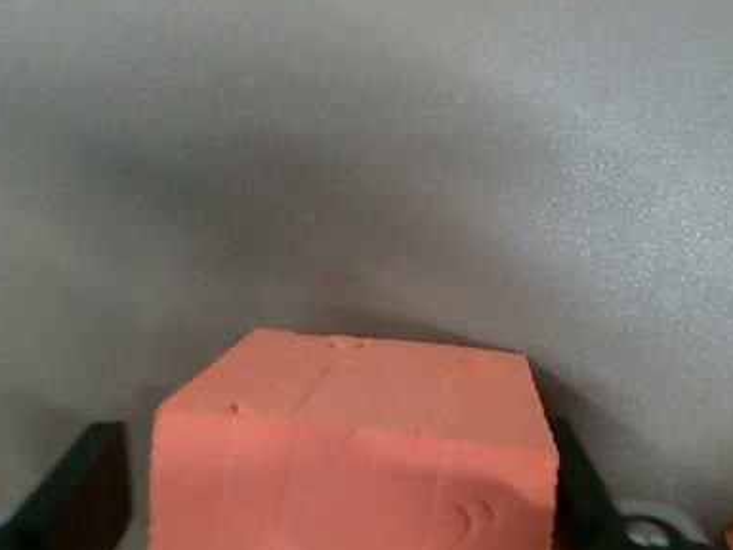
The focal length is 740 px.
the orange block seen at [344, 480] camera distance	10.9 cm
